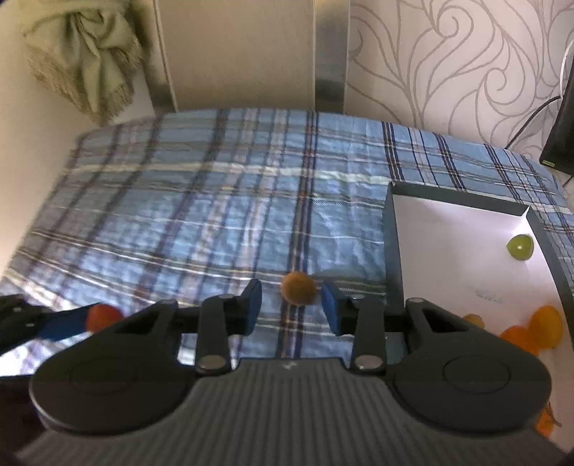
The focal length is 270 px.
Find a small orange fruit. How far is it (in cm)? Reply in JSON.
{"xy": [298, 288], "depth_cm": 18.0}
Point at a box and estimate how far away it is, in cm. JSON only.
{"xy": [394, 251], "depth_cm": 17.7}
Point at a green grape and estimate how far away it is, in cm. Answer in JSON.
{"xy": [520, 247], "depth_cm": 19.0}
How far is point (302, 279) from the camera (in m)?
0.184
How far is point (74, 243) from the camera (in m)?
0.230
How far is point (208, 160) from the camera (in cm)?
31.9
